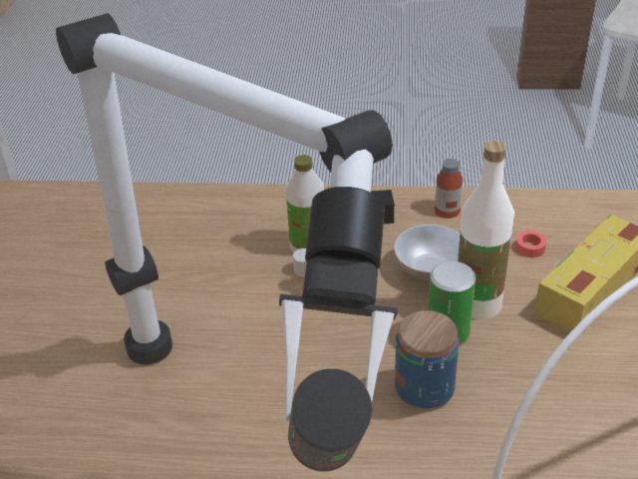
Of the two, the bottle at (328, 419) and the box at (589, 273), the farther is the box.
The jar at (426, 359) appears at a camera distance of 1.17 meters.
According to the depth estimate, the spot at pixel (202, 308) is 1.41 meters from the camera.
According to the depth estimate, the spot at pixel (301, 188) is 1.42 meters from the camera.
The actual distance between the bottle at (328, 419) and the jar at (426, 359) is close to 0.49 meters.
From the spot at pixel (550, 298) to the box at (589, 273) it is 0.07 meters.
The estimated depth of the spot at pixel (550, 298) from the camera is 1.33 meters.
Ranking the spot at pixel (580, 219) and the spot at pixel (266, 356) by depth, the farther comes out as the spot at pixel (580, 219).
